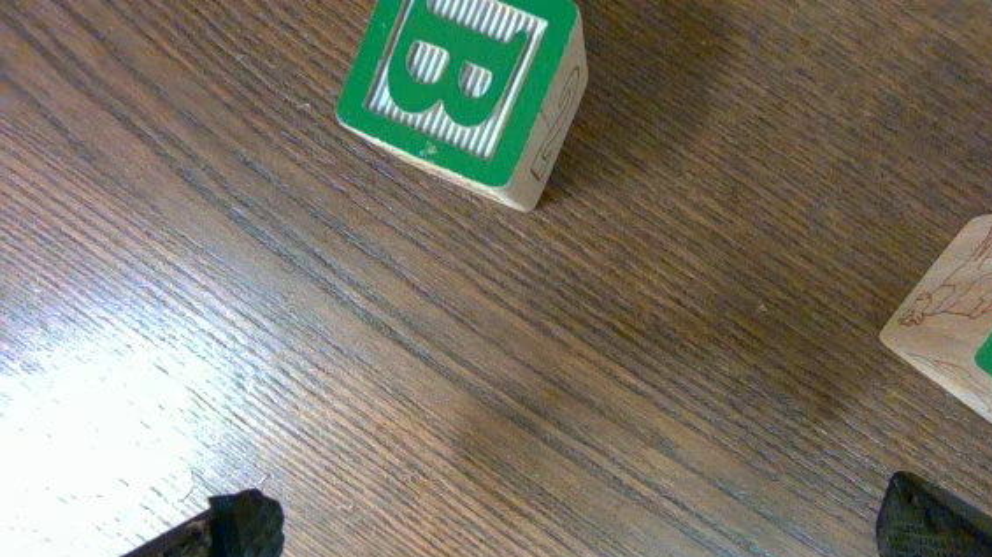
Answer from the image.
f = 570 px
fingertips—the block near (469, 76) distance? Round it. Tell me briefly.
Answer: The distance from the fingertips to the block near (469, 76) is 3 inches.
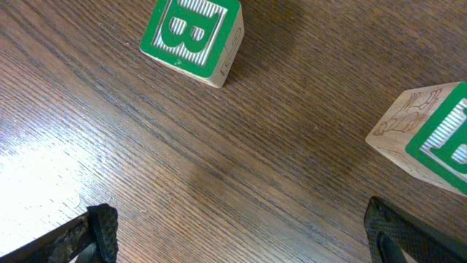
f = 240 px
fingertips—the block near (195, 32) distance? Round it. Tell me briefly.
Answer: The distance from the fingertips to the block near (195, 32) is 3 inches.
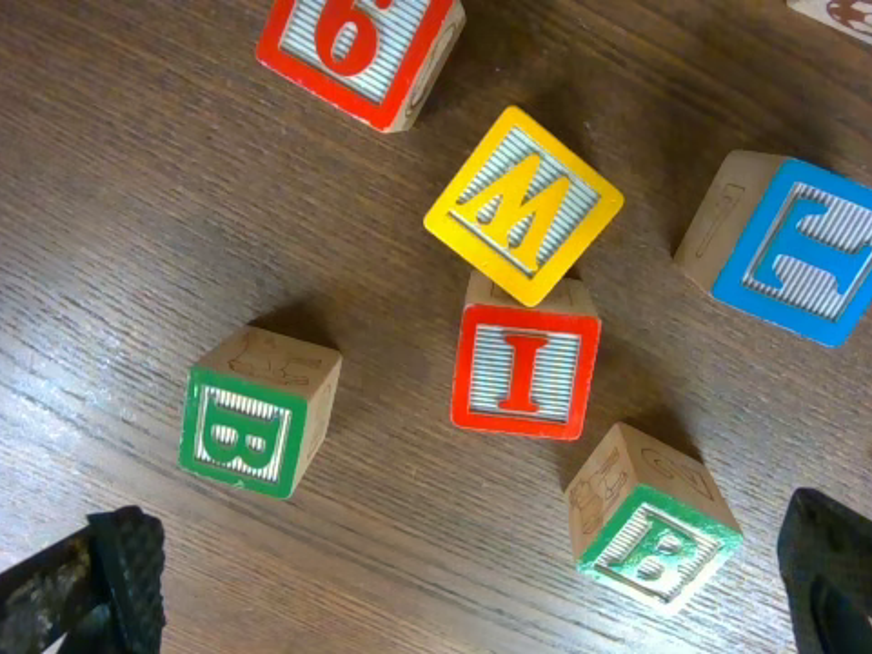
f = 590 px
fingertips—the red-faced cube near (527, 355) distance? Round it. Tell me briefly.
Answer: The distance from the fingertips to the red-faced cube near (527, 355) is 2 inches.
